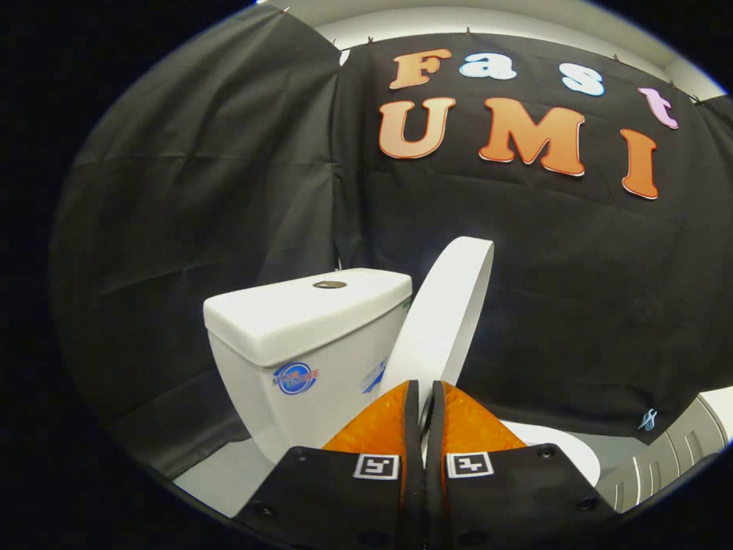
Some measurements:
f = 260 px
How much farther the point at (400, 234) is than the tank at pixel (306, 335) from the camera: 0.99 metres.
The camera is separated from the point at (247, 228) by 1.07 metres.
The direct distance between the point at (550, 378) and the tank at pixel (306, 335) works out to 1.28 metres.
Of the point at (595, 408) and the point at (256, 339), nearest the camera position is the point at (256, 339).
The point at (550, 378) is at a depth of 0.94 metres.
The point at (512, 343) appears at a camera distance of 1.04 metres.
